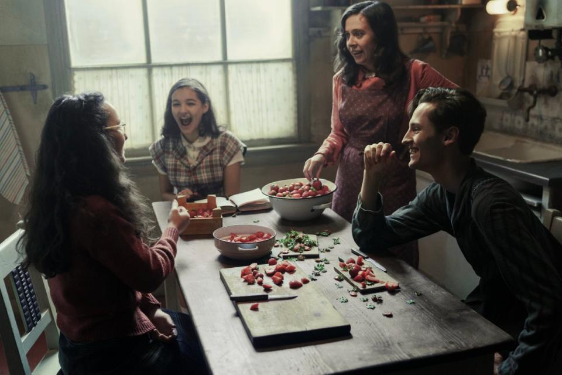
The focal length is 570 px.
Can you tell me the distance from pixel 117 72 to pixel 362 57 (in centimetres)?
155

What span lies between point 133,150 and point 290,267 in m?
1.99

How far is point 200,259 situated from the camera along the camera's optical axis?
6.22 feet

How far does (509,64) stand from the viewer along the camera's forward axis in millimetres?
3510

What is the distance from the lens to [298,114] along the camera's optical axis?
370 centimetres

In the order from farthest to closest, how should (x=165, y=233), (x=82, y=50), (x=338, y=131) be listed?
(x=82, y=50) → (x=338, y=131) → (x=165, y=233)

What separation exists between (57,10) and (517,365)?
2835 millimetres

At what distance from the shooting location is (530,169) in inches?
108

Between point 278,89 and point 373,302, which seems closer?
point 373,302

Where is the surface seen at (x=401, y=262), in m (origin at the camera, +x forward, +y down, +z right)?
(1.80, 0.24, 0.38)

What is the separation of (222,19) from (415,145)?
79.8 inches

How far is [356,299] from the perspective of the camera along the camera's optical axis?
1.56 metres

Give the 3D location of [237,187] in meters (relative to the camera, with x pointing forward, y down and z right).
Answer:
(2.88, 0.00, -0.22)

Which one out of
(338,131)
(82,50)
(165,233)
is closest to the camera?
(165,233)

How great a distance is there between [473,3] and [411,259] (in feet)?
6.52

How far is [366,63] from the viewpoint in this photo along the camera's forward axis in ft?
8.34

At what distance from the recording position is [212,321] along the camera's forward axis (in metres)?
1.45

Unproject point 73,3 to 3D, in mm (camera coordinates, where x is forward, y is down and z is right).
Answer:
(3152, -1023, -1157)

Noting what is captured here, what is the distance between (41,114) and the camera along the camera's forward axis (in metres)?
3.16

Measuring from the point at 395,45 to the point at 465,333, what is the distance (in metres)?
1.50

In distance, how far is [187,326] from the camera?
1941 millimetres

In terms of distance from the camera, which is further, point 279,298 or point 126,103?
point 126,103

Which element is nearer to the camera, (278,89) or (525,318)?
(525,318)
